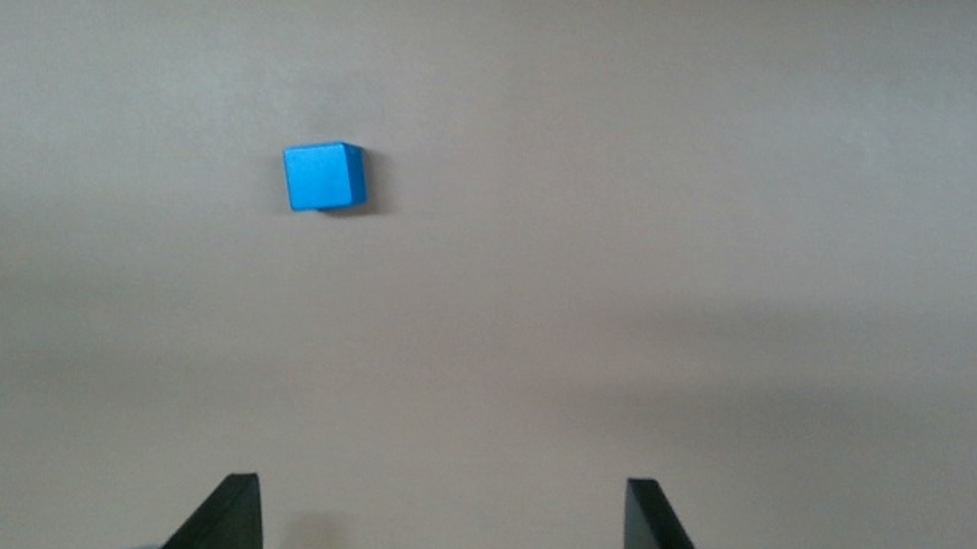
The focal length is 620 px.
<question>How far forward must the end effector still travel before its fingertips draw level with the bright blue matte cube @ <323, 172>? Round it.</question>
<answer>About 33 cm along the axis.</answer>
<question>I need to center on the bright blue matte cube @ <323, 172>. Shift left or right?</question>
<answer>Left!</answer>
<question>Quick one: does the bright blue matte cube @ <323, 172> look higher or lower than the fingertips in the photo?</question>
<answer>In the photo, the bright blue matte cube @ <323, 172> appears higher than the fingertips.</answer>
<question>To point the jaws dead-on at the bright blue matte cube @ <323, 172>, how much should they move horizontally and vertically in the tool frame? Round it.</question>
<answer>You'd move 11 cm left and 10 cm up.</answer>
